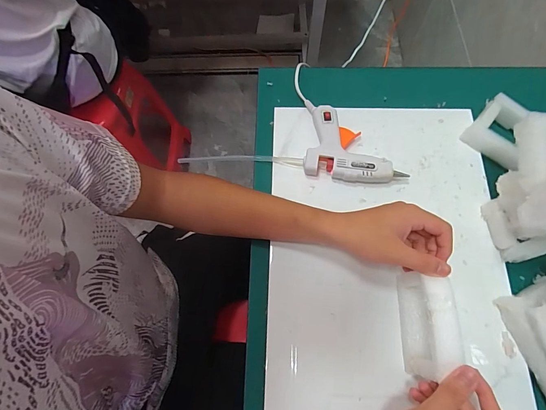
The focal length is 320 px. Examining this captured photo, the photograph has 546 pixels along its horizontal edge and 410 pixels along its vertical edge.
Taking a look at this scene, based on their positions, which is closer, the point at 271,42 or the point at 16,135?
the point at 16,135

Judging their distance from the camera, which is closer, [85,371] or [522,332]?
[85,371]

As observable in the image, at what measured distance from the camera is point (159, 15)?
53.69 inches

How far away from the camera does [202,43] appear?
50.28 inches

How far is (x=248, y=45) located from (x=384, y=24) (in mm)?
619

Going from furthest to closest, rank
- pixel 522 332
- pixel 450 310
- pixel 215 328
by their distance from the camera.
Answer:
1. pixel 215 328
2. pixel 522 332
3. pixel 450 310

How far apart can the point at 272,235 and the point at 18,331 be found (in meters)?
0.25

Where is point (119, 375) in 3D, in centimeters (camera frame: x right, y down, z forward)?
(-17.3, 19.2, 35.6)

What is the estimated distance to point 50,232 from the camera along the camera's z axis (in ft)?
0.84

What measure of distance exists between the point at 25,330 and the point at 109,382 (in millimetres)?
181

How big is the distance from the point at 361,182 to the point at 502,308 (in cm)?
22.2

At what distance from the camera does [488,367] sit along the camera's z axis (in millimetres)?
366

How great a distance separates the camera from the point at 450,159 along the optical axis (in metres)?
0.45

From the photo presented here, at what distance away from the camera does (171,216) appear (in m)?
0.41

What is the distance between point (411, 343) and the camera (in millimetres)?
363

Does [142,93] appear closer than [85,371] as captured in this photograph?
No

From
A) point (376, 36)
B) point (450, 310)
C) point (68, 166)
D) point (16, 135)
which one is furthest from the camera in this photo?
point (376, 36)

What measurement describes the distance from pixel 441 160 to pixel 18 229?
0.49 meters

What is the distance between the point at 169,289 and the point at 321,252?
0.861 feet

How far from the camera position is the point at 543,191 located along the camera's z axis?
1.005 feet

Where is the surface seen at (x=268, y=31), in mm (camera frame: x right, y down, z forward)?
(-20, -687, 1258)

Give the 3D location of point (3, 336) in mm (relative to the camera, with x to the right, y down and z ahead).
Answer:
(-167, 81, 196)

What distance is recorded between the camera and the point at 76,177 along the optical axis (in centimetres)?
29.1
